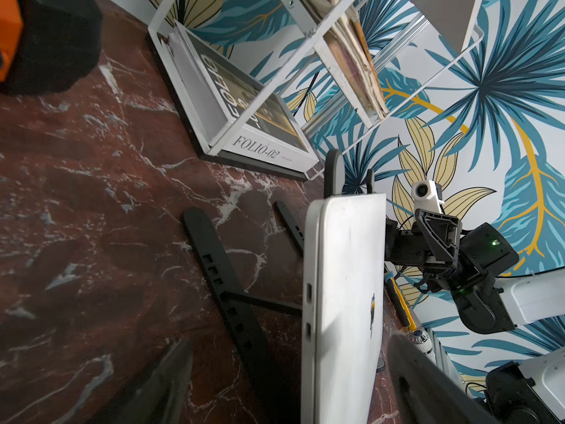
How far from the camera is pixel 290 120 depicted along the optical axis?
49.3cm

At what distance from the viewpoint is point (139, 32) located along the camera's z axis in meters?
0.329

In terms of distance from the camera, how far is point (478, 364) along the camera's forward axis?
2.156ft

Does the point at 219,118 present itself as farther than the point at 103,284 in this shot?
Yes

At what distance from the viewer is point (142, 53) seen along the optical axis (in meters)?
0.306

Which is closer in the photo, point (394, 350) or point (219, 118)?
point (394, 350)

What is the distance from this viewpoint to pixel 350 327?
137 millimetres

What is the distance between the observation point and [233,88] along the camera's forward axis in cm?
34.7

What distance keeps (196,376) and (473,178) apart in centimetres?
79.1

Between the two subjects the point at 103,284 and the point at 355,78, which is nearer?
the point at 103,284

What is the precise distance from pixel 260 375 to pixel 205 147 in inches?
8.72

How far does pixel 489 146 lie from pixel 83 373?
0.868 meters

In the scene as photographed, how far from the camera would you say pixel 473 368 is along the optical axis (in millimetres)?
664

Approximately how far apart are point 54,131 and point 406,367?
0.242 meters

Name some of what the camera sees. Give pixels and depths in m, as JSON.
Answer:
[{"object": "black slotted stand", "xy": [221, 271], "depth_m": 0.210}]

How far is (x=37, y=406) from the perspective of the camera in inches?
4.04

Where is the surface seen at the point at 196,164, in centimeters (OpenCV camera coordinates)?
(-9.7, -5.0, 27.0)

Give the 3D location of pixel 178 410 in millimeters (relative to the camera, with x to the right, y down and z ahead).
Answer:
(-37, 66, 86)
